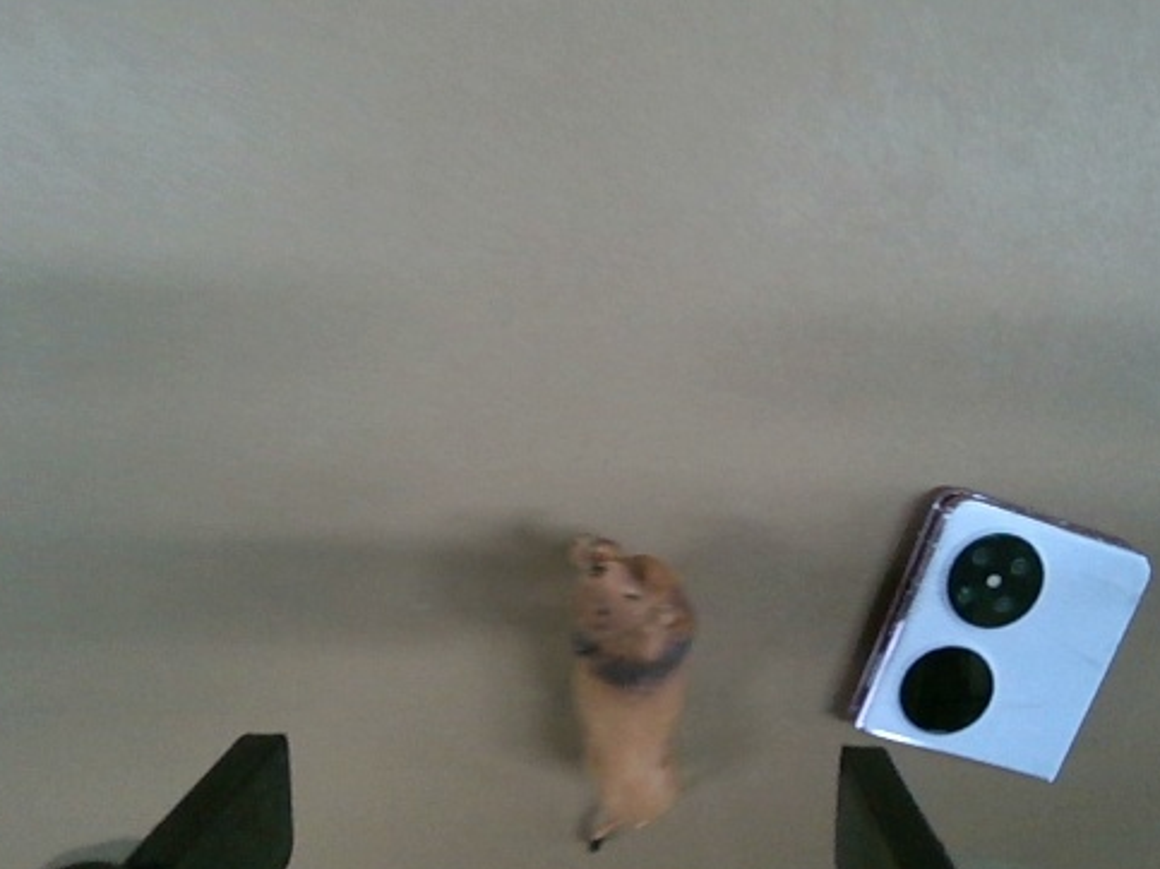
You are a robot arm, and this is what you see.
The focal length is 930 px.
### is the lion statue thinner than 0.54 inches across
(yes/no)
No

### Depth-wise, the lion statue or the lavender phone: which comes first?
The lion statue

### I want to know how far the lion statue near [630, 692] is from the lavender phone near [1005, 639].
Approx. 5.1 inches

